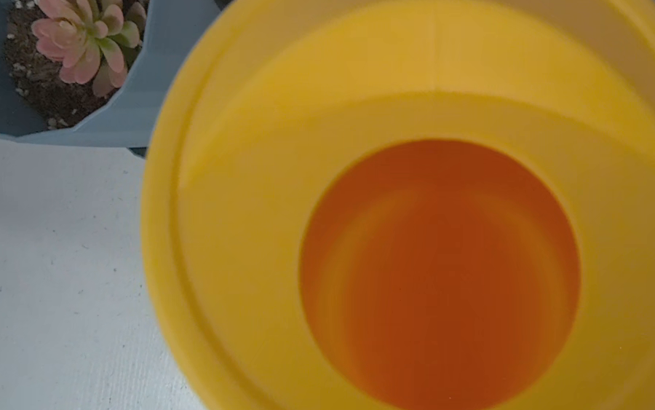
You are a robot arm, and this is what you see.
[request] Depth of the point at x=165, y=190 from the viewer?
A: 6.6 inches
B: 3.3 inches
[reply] B
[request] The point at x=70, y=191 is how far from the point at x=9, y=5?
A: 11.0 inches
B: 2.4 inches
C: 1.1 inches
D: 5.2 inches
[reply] D
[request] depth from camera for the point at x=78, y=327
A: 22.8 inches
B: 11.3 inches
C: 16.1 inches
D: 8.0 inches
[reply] C
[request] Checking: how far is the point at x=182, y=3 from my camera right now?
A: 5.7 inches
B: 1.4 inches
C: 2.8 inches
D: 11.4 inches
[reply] D
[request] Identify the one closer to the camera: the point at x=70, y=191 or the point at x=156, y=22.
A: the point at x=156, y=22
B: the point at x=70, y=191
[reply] A
